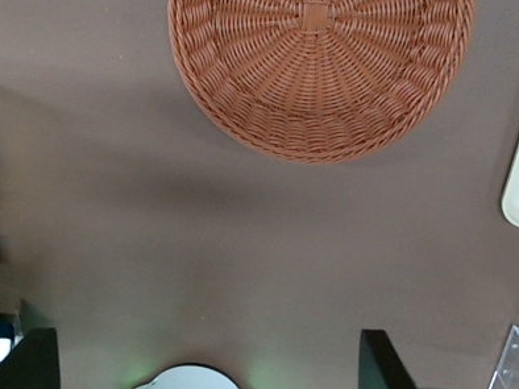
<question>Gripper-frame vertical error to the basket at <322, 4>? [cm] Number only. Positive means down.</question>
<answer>-16.3</answer>
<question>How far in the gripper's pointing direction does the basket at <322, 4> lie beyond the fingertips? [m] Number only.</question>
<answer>0.396</answer>
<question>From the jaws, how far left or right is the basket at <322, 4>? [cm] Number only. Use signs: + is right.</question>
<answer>8.8</answer>
